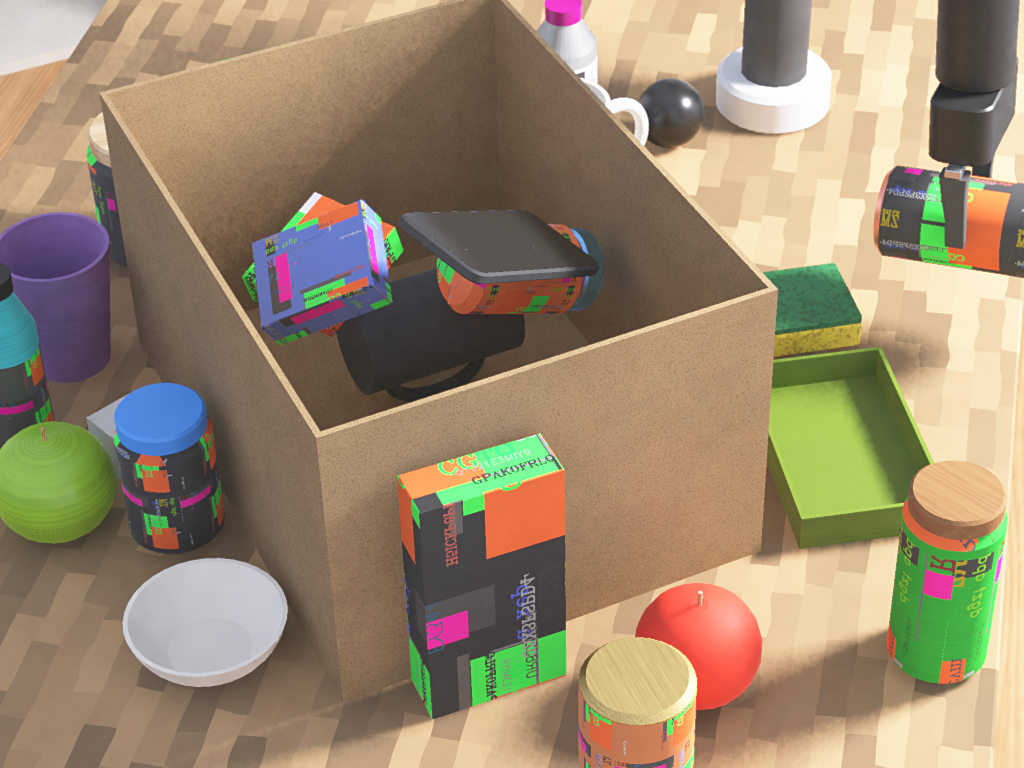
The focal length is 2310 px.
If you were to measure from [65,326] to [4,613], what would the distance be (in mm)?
236

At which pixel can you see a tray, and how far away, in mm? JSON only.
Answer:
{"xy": [842, 446], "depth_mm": 1612}

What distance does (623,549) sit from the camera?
1.476 m

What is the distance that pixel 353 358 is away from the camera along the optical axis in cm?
160.4

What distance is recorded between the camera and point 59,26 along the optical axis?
3.463 meters

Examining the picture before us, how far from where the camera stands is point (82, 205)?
185.9 cm

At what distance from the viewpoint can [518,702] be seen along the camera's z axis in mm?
1441

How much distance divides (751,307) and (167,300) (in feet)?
1.381

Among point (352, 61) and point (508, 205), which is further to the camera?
point (508, 205)

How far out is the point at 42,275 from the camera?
5.565 feet

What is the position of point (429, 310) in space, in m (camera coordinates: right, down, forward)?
(-0.056, -0.050, 1.578)

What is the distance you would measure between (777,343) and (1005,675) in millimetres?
897

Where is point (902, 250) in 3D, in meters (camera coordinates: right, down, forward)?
(0.278, -0.095, 1.648)

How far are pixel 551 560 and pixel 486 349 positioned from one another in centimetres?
25.8

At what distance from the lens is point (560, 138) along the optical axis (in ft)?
5.371

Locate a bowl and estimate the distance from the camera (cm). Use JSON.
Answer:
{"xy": [205, 621], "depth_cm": 149.5}

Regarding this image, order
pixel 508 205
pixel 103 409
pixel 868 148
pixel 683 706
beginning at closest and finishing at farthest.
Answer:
pixel 683 706
pixel 103 409
pixel 508 205
pixel 868 148

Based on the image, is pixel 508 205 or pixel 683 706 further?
pixel 508 205

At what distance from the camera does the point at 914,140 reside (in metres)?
1.904
